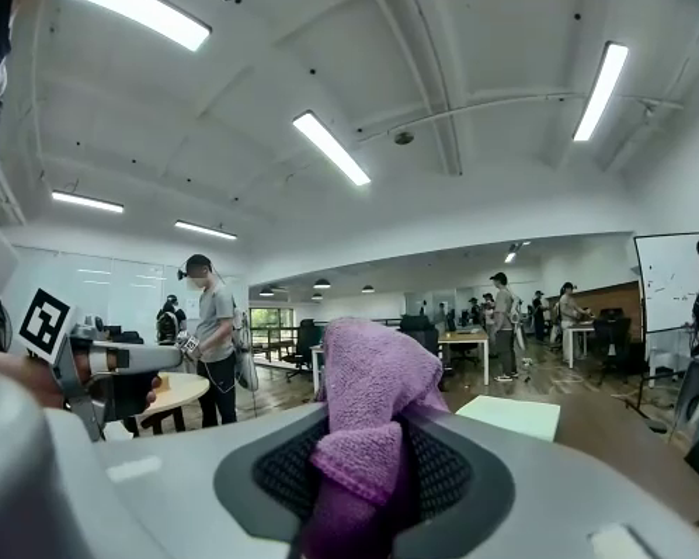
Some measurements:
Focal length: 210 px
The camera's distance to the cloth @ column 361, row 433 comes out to 0.07 metres.
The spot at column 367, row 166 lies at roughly 3.41 metres from the camera.
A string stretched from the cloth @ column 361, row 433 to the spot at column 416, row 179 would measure 4.09 metres.
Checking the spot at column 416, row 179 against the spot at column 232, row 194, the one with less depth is the spot at column 416, row 179.
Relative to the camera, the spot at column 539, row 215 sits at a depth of 2.37 metres.
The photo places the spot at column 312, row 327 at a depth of 4.13 metres.
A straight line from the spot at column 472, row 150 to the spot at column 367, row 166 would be 1.69 metres long.
